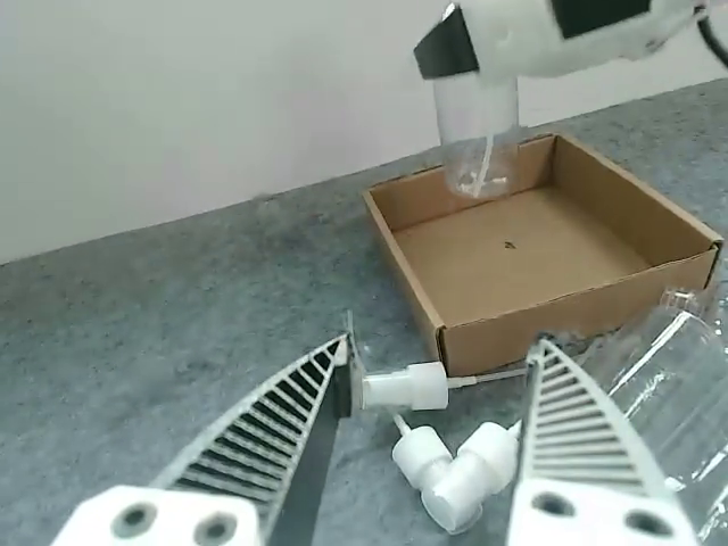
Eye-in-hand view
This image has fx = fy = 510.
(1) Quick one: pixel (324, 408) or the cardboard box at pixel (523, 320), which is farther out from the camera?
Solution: the cardboard box at pixel (523, 320)
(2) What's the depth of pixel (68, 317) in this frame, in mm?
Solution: 386 millimetres
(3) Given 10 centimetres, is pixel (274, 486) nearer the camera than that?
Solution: yes
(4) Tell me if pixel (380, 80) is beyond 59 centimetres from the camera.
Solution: no
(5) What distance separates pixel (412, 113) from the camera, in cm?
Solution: 45.2 centimetres
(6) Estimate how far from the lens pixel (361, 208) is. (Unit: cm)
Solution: 42.7 centimetres
